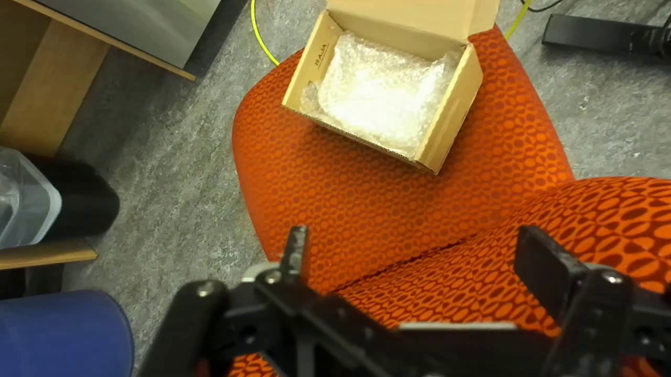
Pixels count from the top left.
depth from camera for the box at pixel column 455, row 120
Roughly 49.2cm from the viewpoint.
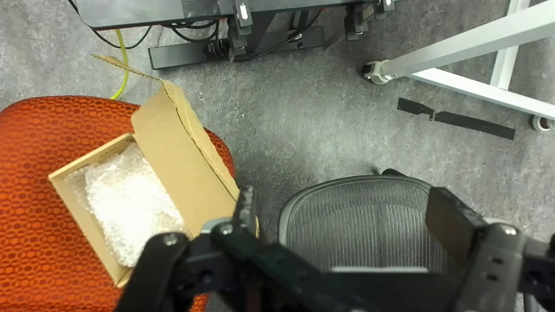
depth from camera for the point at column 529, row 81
Roughly 142.0cm from the viewpoint.
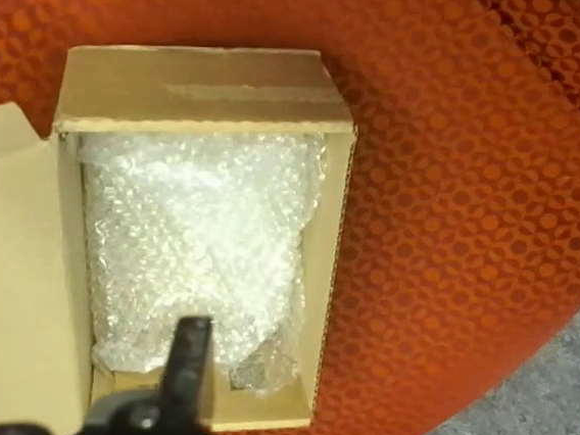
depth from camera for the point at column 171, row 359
Roughly 13.3cm from the viewpoint.
